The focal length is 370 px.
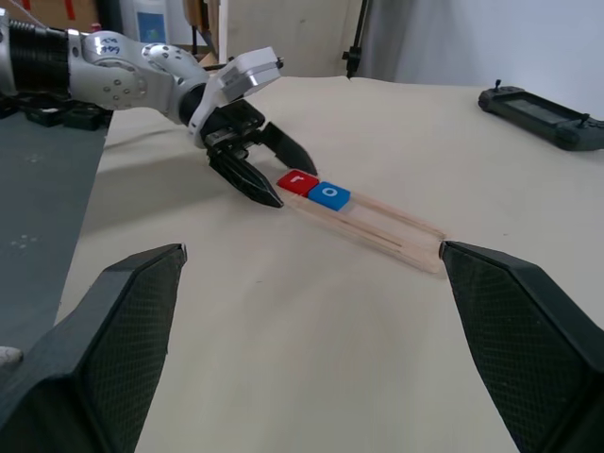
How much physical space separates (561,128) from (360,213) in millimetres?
400

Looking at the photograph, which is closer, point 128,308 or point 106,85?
point 128,308

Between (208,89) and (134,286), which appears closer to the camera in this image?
(134,286)

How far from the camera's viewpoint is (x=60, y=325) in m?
0.062

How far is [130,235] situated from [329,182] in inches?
7.72

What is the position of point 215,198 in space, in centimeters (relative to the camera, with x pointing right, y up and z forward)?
(-7.3, 2.5, 33.5)

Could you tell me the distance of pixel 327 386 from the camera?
0.198 meters

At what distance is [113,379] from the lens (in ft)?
0.201

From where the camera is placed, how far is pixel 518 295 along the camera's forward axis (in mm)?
70

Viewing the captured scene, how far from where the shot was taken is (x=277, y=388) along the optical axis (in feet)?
0.640

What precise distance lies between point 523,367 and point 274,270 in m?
0.211

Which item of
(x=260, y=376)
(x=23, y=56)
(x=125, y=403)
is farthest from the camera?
(x=23, y=56)

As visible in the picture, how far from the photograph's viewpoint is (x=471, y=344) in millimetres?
87

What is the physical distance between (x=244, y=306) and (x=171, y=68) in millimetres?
228

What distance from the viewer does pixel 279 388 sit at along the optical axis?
0.641 ft

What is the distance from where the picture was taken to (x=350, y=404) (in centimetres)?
19.2

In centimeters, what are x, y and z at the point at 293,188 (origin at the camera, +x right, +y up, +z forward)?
(-0.3, 3.6, 35.3)

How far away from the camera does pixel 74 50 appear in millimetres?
295

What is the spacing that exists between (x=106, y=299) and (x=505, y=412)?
7.9cm

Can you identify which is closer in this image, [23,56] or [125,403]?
[125,403]

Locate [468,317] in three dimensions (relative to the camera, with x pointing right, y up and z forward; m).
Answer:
(0.041, -0.022, 0.088)

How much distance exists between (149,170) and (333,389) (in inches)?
10.79

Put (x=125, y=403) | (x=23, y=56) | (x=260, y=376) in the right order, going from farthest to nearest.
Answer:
(x=23, y=56) → (x=260, y=376) → (x=125, y=403)
